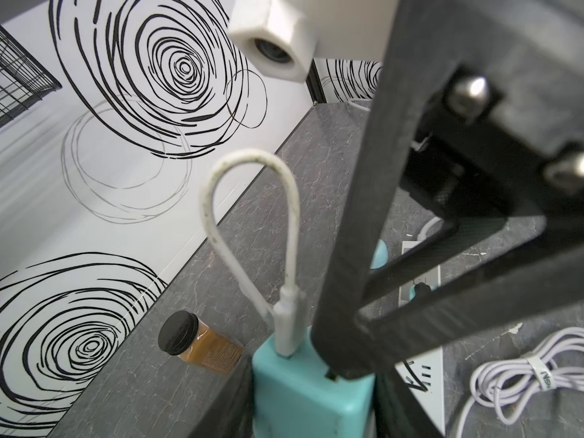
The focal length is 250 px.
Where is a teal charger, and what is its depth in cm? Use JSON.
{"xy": [308, 405], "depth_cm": 7.0}
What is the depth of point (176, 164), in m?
0.493
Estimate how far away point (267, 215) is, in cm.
49.9
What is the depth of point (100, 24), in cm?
36.8
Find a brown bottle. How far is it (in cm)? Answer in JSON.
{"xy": [188, 341], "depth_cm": 27.0}
